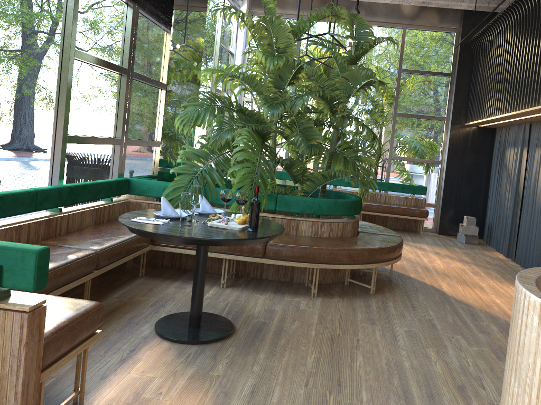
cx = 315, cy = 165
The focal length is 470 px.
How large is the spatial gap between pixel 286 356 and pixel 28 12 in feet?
9.64

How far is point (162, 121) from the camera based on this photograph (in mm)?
4737

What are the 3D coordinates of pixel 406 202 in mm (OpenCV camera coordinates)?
(1679, 685, 8623)

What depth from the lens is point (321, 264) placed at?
4122mm

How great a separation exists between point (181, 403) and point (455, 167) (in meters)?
7.04

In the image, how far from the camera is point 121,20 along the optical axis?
4574 mm

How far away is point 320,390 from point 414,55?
283 inches

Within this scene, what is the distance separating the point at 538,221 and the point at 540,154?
893 millimetres

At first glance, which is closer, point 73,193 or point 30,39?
point 30,39

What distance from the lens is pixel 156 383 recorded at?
249 cm

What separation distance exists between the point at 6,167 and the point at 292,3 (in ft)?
21.4

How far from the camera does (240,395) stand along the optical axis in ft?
8.06

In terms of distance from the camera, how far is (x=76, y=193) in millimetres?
3754

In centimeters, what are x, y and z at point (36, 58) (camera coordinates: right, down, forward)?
(-203, -78, 342)

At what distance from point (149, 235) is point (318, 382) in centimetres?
129

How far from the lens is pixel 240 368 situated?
108 inches

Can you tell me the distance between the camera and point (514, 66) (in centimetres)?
631

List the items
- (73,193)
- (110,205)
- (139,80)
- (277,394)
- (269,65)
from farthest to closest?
(269,65)
(139,80)
(110,205)
(73,193)
(277,394)

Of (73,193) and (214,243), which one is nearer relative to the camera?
(214,243)

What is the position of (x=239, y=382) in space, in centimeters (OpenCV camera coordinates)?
(-41, 120, 258)

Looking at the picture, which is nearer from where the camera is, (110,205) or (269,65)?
(110,205)

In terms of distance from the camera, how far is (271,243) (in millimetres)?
4094

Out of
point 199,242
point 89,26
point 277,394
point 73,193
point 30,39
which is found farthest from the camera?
point 89,26
